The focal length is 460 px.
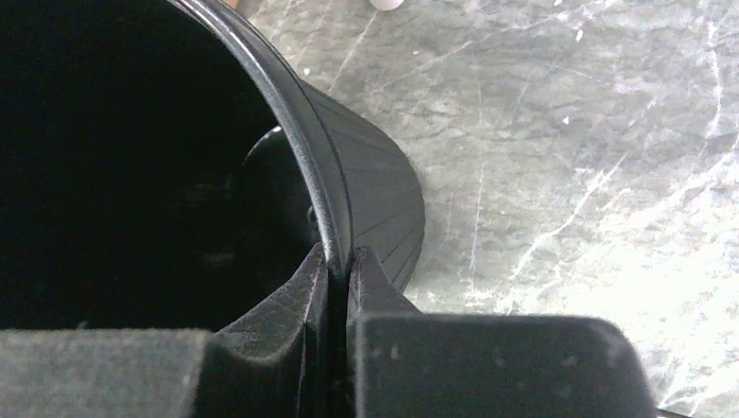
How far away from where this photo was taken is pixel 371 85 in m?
0.40

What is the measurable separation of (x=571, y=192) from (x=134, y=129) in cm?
31.4

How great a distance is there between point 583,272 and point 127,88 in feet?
1.12

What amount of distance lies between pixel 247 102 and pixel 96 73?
73 millimetres

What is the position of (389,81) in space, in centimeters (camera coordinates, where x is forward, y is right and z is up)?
(39.4, 1.7, 11.0)

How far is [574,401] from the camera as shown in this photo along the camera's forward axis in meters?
0.03

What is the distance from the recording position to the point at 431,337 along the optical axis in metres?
0.03

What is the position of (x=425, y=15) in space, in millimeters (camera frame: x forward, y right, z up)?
(384, 47, 164)

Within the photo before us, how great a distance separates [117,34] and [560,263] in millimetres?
340

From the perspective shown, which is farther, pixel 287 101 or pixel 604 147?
pixel 604 147

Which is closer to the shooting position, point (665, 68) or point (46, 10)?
point (46, 10)

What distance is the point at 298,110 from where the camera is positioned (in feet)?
0.39

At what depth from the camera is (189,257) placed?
0.845 ft

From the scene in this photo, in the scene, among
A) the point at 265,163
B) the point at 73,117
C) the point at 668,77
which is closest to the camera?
the point at 73,117

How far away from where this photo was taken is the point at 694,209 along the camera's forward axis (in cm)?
34.9

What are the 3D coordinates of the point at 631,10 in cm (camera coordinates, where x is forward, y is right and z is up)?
(34.9, 20.2, 15.3)

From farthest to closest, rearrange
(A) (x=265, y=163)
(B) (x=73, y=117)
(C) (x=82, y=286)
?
(A) (x=265, y=163) > (C) (x=82, y=286) > (B) (x=73, y=117)

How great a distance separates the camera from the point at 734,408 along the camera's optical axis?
35.3cm

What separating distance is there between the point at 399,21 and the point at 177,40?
0.808ft

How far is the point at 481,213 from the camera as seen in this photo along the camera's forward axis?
0.39m

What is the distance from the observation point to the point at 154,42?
7.33 inches

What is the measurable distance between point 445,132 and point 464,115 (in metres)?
0.02

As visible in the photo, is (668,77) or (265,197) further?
(668,77)
